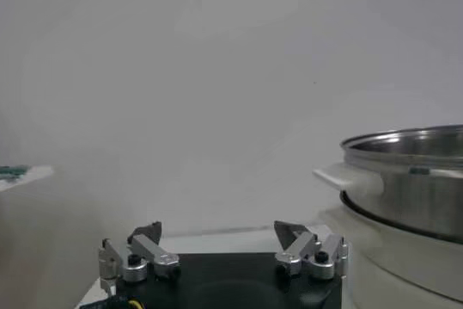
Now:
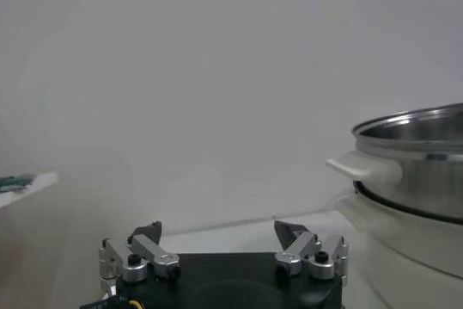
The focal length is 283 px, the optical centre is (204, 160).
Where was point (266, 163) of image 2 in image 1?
[260, 172]
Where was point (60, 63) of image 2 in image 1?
[65, 60]
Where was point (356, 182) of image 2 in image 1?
[341, 194]
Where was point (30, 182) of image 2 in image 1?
[24, 173]
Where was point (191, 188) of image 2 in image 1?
[184, 192]
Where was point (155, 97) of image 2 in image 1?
[156, 100]
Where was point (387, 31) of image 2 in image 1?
[386, 52]
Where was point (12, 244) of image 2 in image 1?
[2, 235]
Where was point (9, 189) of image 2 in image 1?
[3, 177]
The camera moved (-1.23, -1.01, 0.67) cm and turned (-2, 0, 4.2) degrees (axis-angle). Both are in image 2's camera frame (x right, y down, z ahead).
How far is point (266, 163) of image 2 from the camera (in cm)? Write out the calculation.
Match in image 1: (260, 172)
Lens distortion: small
With the camera's turn undone = (260, 172) rotated by (2, 0, -4.2) degrees = (260, 158)
Parallax in x = 260 − 266 = -6 px, too small to triangulate
Depth ≈ 65.0 cm
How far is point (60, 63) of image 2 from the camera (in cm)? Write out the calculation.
Match in image 1: (65, 60)
Lens distortion: small
With the camera's turn undone = (65, 60) rotated by (2, 0, -4.2) degrees = (56, 59)
Parallax in x = 56 − 60 = -4 px, too small to triangulate
Depth ≈ 61.7 cm
